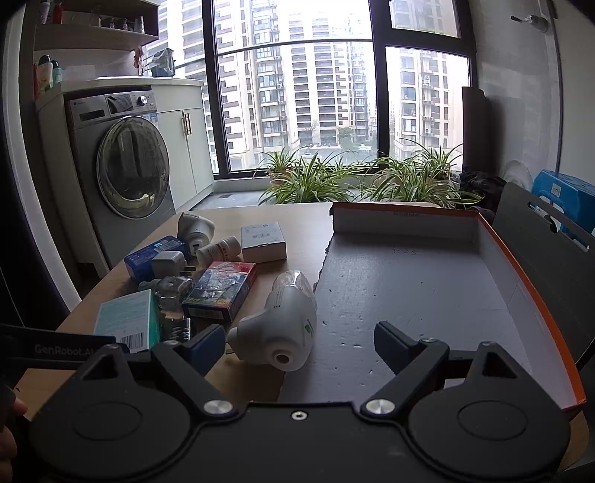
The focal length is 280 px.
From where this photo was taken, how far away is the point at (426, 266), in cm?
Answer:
It's roughly 31.8 centimeters from the lens.
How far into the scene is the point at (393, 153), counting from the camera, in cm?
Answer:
177.3 centimeters, roughly.
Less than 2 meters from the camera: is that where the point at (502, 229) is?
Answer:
yes
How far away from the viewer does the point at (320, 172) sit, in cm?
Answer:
Somewhere near 131.6 centimeters.
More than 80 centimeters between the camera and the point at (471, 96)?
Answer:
yes
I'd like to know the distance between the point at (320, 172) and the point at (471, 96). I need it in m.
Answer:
The distance is about 1.097 meters.
